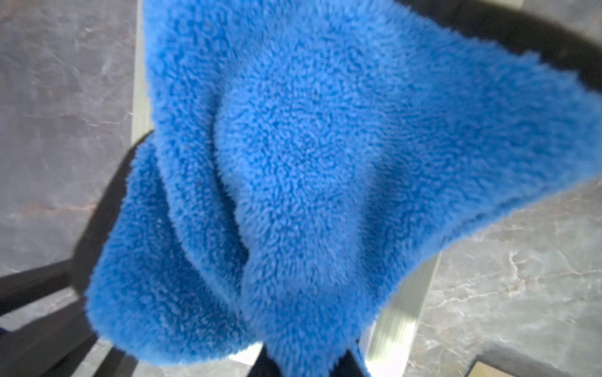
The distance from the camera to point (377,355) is 0.124 m.
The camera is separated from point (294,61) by 0.061 m.
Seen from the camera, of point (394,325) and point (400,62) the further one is point (394,325).
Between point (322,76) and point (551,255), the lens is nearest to point (322,76).
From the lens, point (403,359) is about 0.123 m away.
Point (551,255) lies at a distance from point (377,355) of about 0.103 m.
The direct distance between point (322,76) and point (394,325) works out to 0.128 m.
